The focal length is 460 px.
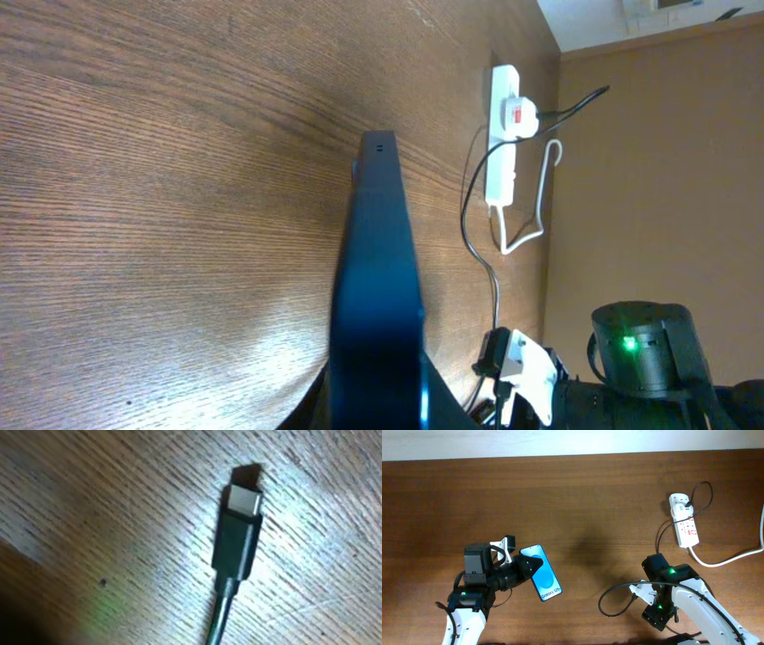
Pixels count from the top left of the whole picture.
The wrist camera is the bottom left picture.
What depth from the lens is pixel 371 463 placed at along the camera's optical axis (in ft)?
0.35

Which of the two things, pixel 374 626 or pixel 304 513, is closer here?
pixel 304 513

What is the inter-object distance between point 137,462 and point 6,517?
0.04 m

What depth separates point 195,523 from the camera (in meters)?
0.12

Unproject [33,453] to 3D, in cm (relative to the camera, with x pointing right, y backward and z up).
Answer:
(-3.8, -11.2, 2.0)

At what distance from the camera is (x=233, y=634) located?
0.484 feet

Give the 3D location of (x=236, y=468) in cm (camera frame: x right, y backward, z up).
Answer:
(1.1, -11.0, 1.6)

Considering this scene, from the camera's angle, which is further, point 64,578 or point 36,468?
point 64,578

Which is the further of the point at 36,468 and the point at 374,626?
the point at 374,626

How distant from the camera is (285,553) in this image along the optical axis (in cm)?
12.5

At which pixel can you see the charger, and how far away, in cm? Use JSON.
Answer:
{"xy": [239, 534], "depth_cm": 11.5}

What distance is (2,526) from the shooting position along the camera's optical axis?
5.00 inches

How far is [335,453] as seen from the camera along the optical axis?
0.346 feet

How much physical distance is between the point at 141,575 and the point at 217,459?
0.146 feet

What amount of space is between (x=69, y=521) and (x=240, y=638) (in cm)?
6.6

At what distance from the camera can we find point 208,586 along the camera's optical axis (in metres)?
0.14

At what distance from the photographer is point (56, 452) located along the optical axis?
0.365 ft

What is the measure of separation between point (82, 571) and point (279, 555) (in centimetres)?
5.6
